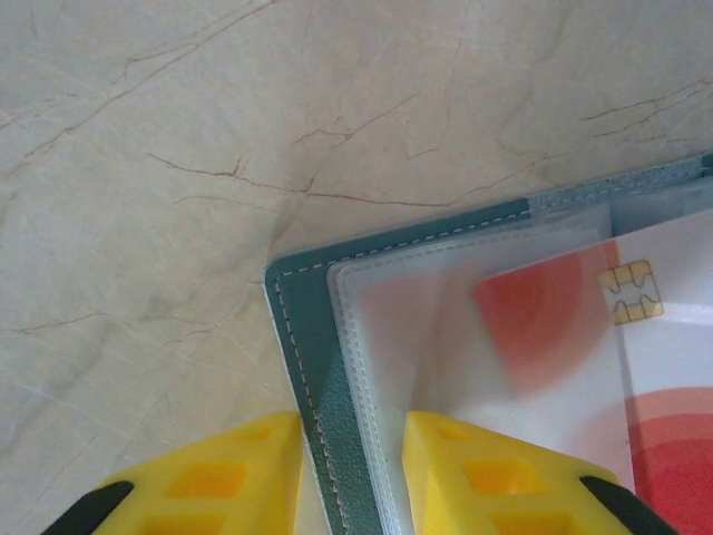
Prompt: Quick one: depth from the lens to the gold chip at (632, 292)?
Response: The gold chip at (632, 292) sits about 9.0 centimetres away.

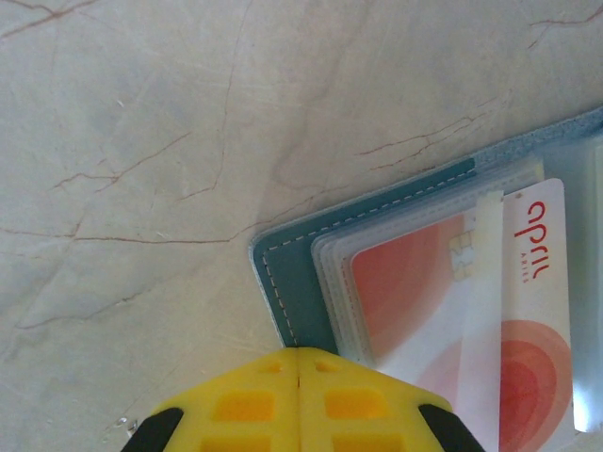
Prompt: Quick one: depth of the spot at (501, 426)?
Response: The spot at (501, 426) sits about 10.2 centimetres away.

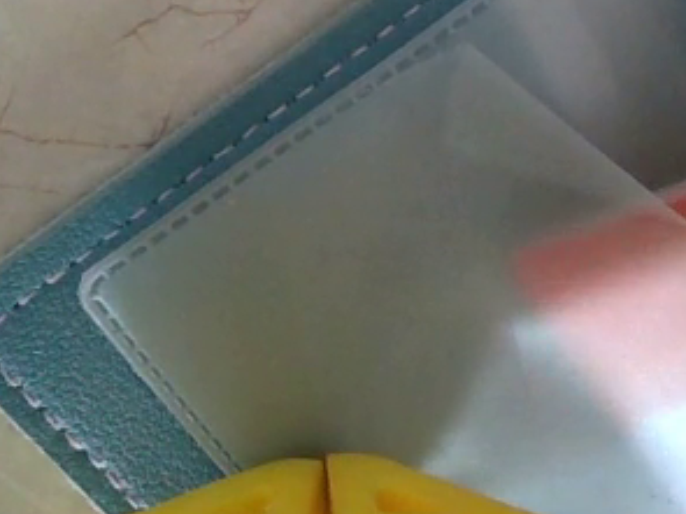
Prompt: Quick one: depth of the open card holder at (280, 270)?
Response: The open card holder at (280, 270) sits about 8.6 centimetres away.

